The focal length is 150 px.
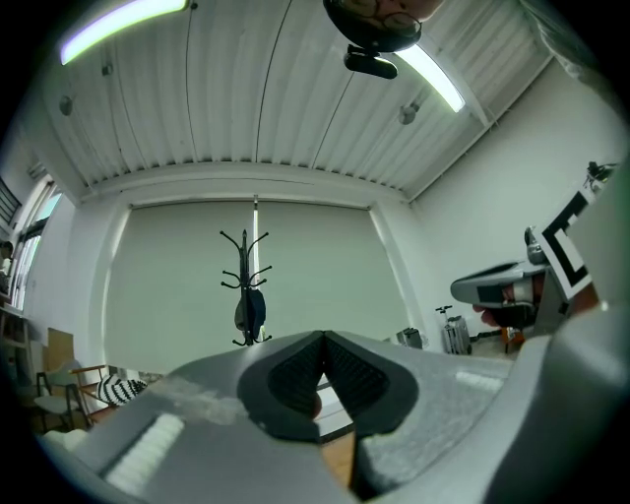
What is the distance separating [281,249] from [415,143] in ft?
7.415

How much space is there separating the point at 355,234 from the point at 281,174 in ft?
3.956

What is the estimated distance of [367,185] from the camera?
206.5cm

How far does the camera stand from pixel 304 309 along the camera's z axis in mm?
1328

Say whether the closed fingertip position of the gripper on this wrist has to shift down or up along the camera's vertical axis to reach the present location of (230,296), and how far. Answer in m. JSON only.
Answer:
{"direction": "down", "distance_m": 0.306}

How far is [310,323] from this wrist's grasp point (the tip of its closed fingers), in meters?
1.310

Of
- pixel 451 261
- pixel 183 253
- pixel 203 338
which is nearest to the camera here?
pixel 203 338

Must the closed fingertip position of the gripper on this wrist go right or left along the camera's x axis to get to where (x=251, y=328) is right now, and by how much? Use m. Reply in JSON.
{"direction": "left", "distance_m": 0.361}

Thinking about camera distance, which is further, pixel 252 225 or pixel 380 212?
pixel 380 212

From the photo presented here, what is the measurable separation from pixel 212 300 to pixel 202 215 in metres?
0.956

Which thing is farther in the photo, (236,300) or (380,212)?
(380,212)

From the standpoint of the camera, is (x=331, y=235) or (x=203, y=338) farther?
(x=331, y=235)

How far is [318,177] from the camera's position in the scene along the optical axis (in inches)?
69.42

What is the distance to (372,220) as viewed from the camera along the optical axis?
2.182 m

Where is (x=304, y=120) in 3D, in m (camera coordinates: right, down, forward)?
(-0.142, -1.377, 1.192)

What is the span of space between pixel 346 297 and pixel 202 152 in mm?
2274

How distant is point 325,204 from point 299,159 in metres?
0.673

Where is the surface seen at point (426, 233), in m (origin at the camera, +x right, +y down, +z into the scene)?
(1.880, -0.385, 2.232)

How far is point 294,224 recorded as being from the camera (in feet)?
5.545

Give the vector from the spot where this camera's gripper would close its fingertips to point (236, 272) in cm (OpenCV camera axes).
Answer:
(-76.7, 9.9, 115.7)

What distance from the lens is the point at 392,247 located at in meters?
1.891

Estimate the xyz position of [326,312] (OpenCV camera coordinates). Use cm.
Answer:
(7.4, 55.0, 137.7)

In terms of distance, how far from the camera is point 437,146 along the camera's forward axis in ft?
5.019

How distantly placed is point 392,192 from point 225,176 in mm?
2467

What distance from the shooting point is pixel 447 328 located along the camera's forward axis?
1.333m

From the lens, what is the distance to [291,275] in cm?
142.8

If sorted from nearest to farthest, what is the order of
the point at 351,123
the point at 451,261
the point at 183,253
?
the point at 183,253 < the point at 351,123 < the point at 451,261
